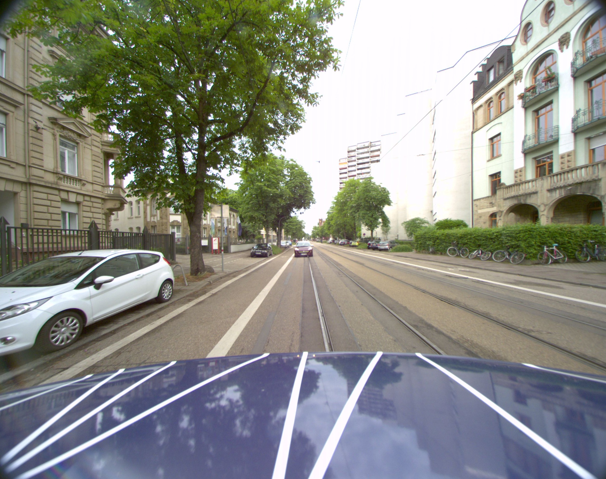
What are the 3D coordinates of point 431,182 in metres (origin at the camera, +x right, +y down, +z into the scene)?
(20.91, -9.11, 35.39)

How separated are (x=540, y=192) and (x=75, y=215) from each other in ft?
98.6

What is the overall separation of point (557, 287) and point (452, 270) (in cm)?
402

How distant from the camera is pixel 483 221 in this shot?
21201mm

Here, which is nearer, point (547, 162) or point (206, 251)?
point (547, 162)

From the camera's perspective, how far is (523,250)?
11.3 metres

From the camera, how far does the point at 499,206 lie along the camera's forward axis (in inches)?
674

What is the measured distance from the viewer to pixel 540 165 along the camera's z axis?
17.2 meters

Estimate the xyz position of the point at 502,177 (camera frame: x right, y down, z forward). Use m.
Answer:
(17.59, -5.42, 19.17)

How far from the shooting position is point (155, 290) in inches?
217

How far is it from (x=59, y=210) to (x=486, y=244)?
26.0 metres

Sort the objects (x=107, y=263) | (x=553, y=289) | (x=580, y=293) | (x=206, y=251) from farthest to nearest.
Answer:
1. (x=206, y=251)
2. (x=553, y=289)
3. (x=580, y=293)
4. (x=107, y=263)

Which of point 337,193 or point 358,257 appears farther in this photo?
point 337,193

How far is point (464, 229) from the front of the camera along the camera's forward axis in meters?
18.0

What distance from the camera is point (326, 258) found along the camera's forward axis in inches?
714

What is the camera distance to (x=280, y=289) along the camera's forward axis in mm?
7481

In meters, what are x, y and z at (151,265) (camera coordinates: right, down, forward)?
(-3.88, 0.68, 5.70)

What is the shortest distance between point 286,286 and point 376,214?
30.9 meters

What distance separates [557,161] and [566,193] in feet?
11.9

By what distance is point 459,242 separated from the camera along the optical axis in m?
16.1

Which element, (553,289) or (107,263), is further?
(553,289)

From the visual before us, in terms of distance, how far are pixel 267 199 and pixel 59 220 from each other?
17.0 metres

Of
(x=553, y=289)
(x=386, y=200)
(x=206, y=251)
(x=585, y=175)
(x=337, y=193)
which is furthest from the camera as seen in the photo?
(x=337, y=193)
